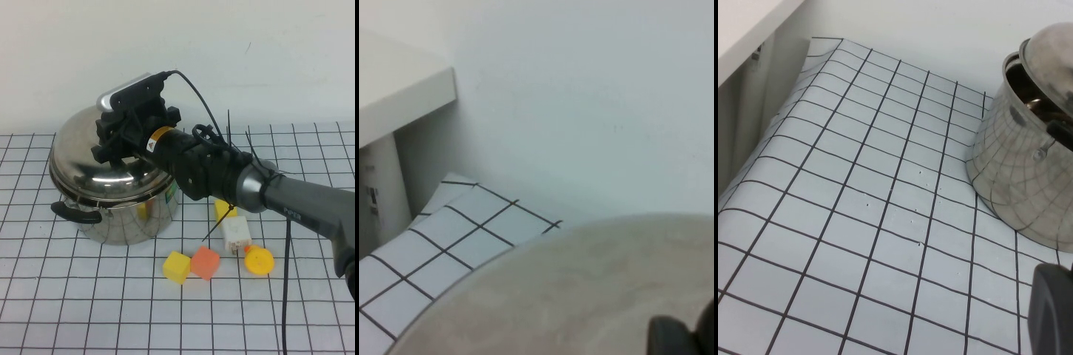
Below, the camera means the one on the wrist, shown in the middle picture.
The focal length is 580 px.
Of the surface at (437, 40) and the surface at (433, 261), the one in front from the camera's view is the surface at (433, 261).
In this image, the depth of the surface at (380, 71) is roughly 0.52 metres.
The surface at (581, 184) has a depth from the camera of 0.48 metres.
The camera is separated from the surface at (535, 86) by 0.47 metres.
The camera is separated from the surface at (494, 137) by 0.53 metres.
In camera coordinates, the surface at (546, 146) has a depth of 0.49 metres.
